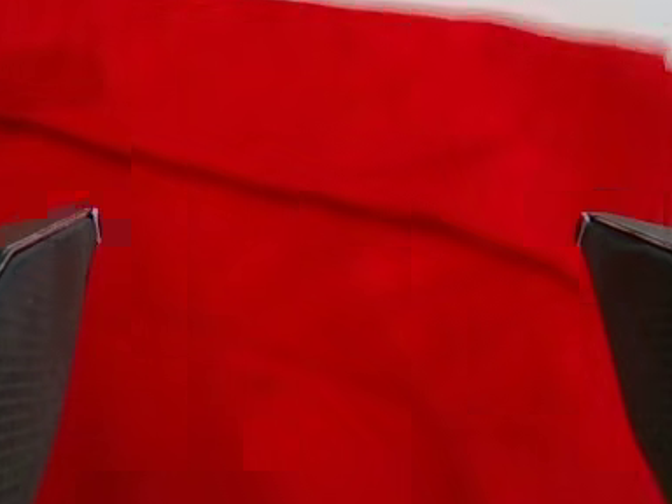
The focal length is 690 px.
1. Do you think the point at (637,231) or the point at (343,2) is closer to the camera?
point at (637,231)
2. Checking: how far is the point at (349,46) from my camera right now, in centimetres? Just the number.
21.4
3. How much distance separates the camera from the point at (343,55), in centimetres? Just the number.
21.2
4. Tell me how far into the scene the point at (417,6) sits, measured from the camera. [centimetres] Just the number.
22.9
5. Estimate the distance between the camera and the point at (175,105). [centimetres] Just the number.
20.6
